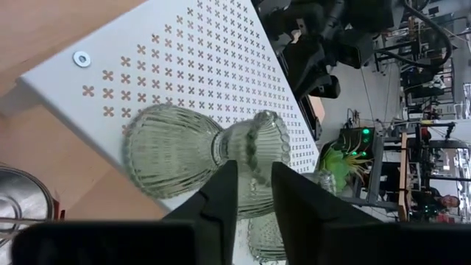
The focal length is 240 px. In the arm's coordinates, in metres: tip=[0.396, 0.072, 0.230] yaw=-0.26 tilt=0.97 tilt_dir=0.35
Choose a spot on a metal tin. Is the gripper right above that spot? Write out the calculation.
Metal tin: at (26, 201)
Where the gripper would land: (157, 169)
Offset right in the picture ≈ -0.054 m
Offset up in the picture ≈ -0.024 m
Picture right, in the arm's axes = (cos(yaw), sin(yaw)) = (cos(-0.26), sin(-0.26)) = (0.966, -0.257)
Picture up, in the arm's axes = (-sin(yaw), cos(yaw)) = (0.257, 0.966)
Move = offset right × picture right + offset up × picture up = -0.054 × (0.966, -0.257) + (-0.024) × (0.257, 0.966) = (-0.058, -0.009) m
Goal = tip + move = (0.396, 0.072) + (-0.058, -0.009) = (0.338, 0.063) m
Length of the move = √((-0.058)² + (-0.009)²) = 0.059 m
Lined up (within 0.02 m)? 0.059 ≥ 0.02, so no
